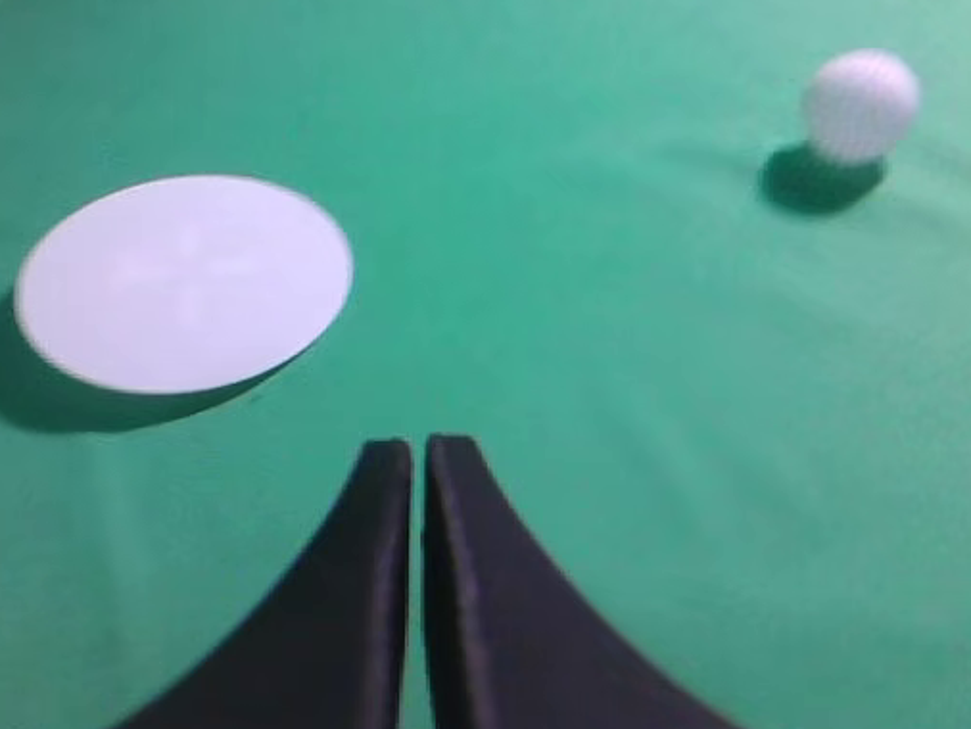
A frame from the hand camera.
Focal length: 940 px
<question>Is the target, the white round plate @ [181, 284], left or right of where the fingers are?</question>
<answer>left</answer>
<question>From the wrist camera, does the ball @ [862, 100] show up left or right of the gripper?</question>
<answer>right</answer>
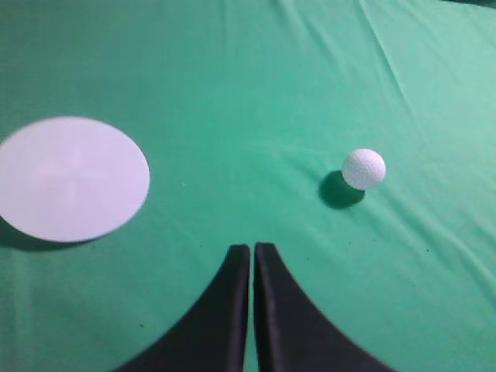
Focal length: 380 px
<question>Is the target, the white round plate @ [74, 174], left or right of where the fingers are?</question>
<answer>left</answer>
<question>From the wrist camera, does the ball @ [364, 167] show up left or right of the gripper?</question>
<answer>right</answer>
